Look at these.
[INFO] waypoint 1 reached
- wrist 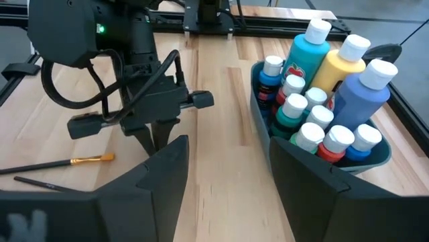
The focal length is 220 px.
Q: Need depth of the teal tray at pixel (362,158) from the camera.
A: 26.3 cm
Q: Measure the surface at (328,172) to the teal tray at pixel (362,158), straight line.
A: 24.7 cm
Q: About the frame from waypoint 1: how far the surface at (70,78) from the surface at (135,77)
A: 25.8 cm
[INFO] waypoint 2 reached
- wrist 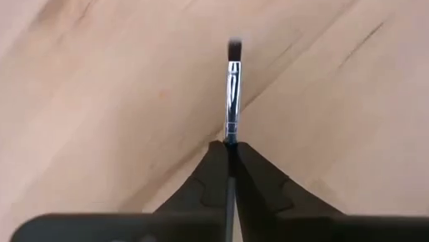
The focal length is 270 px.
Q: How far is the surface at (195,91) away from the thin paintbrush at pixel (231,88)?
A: 1.8 cm
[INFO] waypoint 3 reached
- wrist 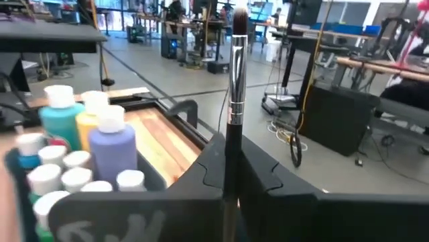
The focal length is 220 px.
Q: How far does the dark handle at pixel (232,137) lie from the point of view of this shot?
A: 8.8 cm
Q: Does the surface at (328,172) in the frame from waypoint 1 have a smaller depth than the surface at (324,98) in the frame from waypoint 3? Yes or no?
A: yes
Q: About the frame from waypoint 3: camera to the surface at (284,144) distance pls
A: 222.9 cm
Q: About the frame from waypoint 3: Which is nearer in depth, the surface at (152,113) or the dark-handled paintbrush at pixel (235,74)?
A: the dark-handled paintbrush at pixel (235,74)
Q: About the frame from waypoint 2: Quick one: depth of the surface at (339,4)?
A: 10.9 cm
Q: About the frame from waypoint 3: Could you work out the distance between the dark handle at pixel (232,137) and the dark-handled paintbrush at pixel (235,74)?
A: 2.5 cm
